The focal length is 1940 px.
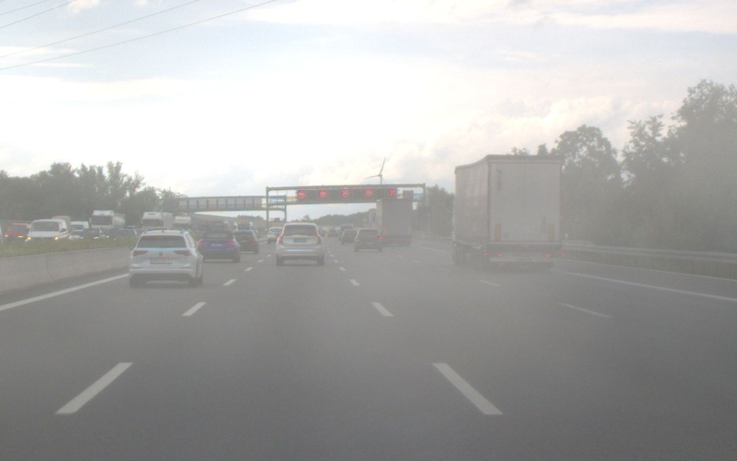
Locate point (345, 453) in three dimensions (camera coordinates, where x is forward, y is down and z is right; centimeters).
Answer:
(1302, 149, -15)

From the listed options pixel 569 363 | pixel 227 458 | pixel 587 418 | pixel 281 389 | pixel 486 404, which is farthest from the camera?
pixel 569 363

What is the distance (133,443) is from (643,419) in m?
4.36

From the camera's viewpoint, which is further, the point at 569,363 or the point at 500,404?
the point at 569,363

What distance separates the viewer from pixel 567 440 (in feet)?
46.7

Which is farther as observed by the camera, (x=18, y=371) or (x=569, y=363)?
(x=569, y=363)

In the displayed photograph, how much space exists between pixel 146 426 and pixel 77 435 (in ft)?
2.65

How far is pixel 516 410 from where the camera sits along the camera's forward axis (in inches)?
647

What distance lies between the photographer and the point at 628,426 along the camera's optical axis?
49.3 ft

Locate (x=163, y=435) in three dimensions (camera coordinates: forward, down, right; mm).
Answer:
(14177, 1496, -1508)

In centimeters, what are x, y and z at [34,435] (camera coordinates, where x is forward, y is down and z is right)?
(1417, 150, -245)

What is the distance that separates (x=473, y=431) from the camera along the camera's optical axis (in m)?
14.6

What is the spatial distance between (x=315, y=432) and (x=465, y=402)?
3.02 meters

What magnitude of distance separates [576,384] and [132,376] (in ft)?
14.8

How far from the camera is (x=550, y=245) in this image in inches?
2562

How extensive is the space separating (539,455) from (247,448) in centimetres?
201

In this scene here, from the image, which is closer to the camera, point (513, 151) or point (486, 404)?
point (486, 404)

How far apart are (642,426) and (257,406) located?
3.38 metres

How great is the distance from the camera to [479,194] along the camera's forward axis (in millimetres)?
65328

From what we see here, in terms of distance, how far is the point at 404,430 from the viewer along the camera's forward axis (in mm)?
14728

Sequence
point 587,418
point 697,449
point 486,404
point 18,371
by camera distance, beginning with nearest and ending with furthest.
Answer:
1. point 697,449
2. point 587,418
3. point 486,404
4. point 18,371

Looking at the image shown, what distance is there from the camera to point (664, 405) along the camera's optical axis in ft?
55.9

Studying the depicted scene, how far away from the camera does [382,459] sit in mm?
12794
